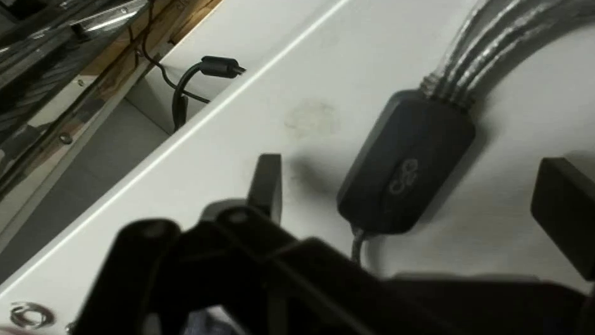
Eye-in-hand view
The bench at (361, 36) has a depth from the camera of 137 millimeters.
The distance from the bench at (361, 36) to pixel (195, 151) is 68 millimeters.
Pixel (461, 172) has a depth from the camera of 162 millimeters.
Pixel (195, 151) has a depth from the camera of 161 millimeters.
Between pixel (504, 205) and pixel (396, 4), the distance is 86 millimeters.
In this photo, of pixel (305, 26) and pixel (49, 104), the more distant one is pixel (49, 104).
